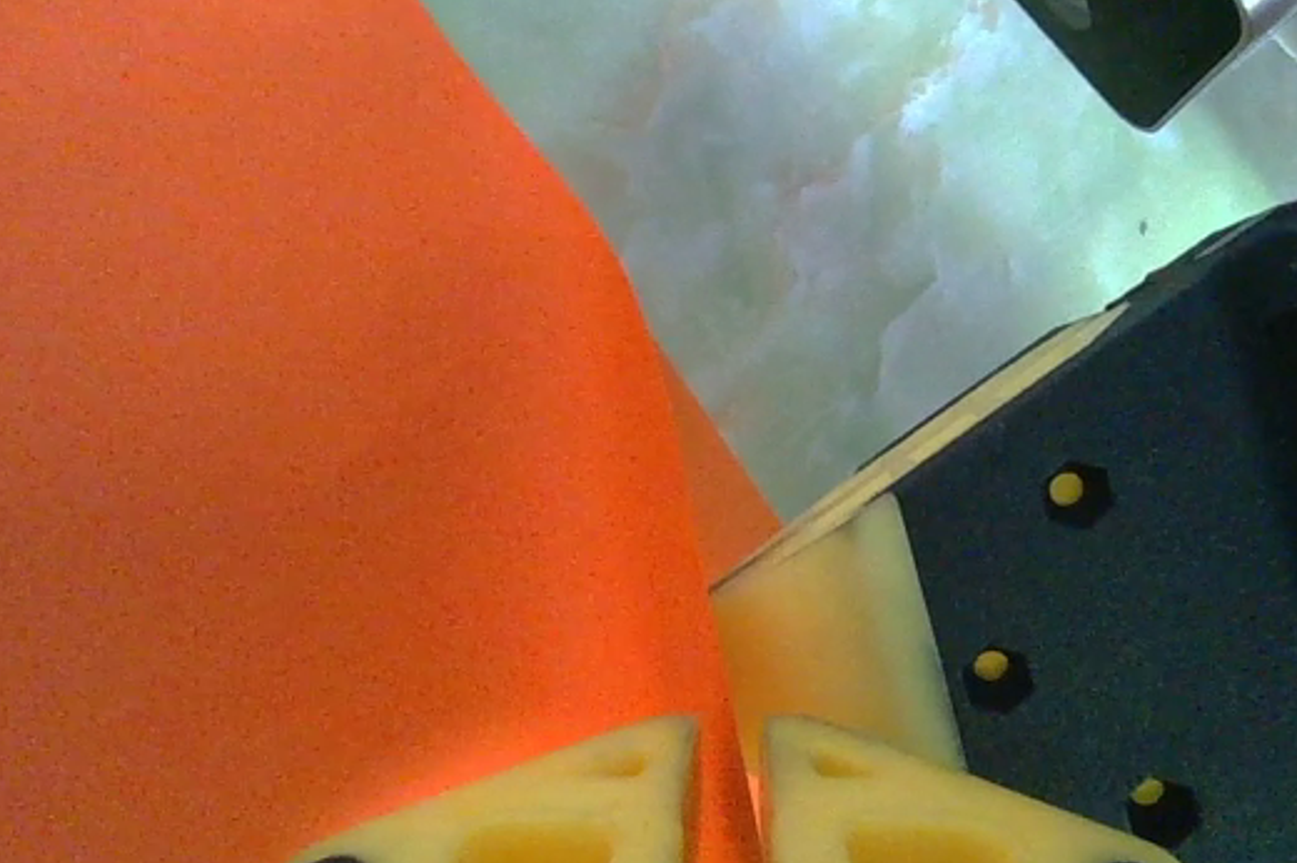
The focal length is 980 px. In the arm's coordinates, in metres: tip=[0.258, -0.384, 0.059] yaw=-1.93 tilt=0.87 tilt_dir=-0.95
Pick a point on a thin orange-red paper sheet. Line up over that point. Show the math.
Thin orange-red paper sheet: pixel (310, 527)
Spot straight below the gripper: (556, 664)
Gap right in the picture ≈ -0.032 m
Gap up in the picture ≈ 0.017 m
Picture right, in the arm's axes = (cos(yaw), sin(yaw)) = (cos(-1.93), sin(-1.93)) = (-0.352, -0.936)
Picture up, in the arm's axes = (-sin(yaw), cos(yaw)) = (0.936, -0.352)
Move = gap right × picture right + gap up × picture up = -0.032 × (-0.352, -0.936) + 0.017 × (0.936, -0.352) = (0.027, 0.024) m
Target = tip + move = (0.258, -0.384) + (0.027, 0.024) = (0.285, -0.360) m
Distance to move = √(0.027² + 0.024²) = 0.036 m
Lined up already (within 0.02 m)? 0.036 ≥ 0.02, so no
